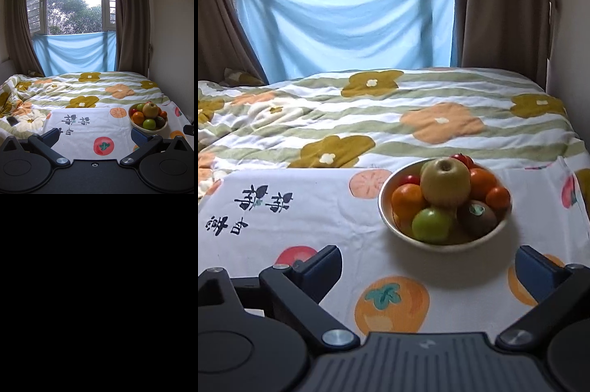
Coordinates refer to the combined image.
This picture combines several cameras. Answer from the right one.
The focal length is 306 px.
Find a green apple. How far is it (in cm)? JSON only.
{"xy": [432, 226], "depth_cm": 39.3}
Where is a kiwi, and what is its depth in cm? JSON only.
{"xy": [477, 216], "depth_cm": 41.3}
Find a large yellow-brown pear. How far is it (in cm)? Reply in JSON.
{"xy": [445, 182], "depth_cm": 40.5}
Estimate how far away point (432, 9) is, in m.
1.541
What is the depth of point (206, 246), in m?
0.416
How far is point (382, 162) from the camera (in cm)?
87.8
